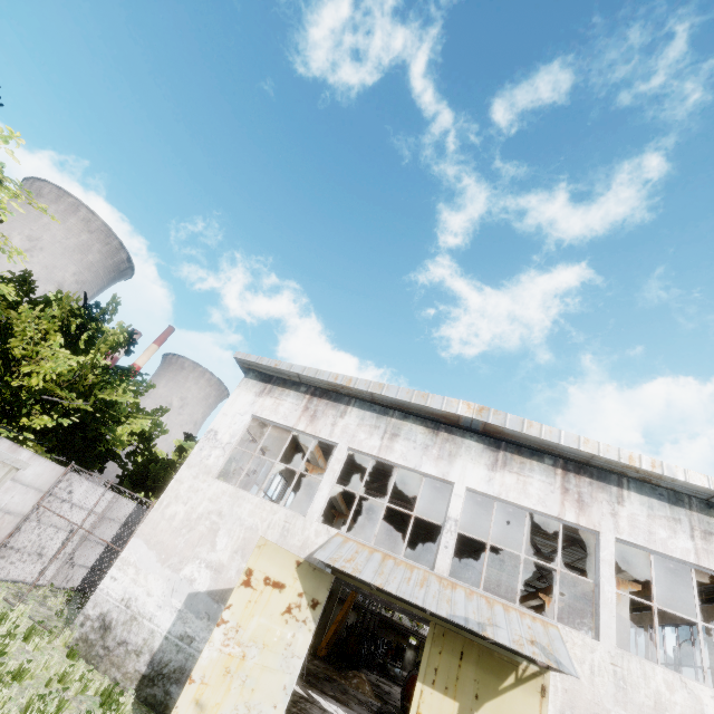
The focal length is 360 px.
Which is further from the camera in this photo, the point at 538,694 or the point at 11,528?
the point at 11,528

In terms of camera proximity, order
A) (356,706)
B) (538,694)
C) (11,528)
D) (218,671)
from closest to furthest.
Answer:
(218,671) → (538,694) → (11,528) → (356,706)

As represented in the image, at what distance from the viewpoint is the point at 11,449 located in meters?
11.7

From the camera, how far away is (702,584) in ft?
42.6

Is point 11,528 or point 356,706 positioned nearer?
point 11,528

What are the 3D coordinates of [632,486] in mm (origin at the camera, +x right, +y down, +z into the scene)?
(8281, 3914, 10750)

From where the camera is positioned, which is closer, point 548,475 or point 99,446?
point 548,475

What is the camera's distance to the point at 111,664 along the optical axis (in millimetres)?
9500

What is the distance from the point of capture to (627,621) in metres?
12.1

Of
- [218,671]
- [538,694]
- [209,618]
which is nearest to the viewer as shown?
[218,671]

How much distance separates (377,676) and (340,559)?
2914 centimetres

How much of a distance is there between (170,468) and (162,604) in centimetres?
1221

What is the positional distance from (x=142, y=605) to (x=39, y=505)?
595 centimetres

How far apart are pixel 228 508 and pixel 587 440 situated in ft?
38.3

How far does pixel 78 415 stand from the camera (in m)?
14.0

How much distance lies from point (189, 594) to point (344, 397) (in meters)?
7.69

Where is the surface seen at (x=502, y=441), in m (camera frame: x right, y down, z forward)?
(5.01, 2.90, 12.27)

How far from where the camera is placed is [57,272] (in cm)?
6662

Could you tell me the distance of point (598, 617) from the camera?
9062 mm

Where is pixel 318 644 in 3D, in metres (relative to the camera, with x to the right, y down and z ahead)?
(-2.73, 20.39, 25.34)

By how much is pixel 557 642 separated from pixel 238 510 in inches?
365

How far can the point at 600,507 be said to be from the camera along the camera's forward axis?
1051 centimetres

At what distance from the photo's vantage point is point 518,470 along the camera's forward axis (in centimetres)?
1142
